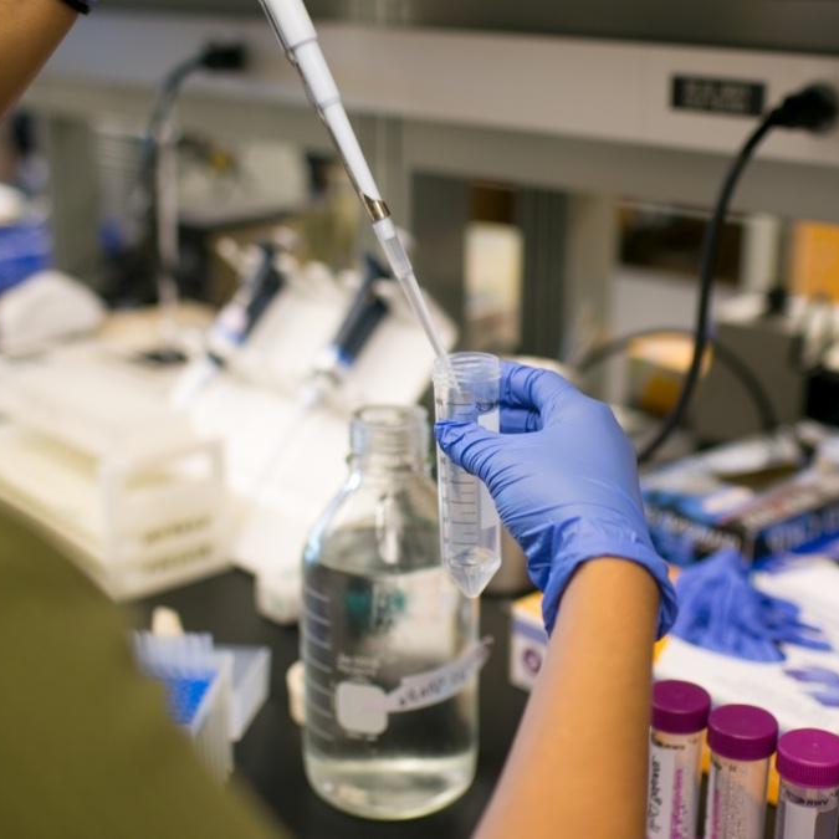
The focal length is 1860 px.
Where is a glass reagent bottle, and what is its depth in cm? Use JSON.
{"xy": [385, 635], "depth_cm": 106.9}
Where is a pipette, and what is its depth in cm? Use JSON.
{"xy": [334, 358], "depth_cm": 137.0}
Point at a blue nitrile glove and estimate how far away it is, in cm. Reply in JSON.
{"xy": [561, 481], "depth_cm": 88.5}
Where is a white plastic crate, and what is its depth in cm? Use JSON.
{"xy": [93, 467], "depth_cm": 142.9}
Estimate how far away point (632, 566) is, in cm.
83.7
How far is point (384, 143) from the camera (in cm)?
148.7
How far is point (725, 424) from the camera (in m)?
1.58
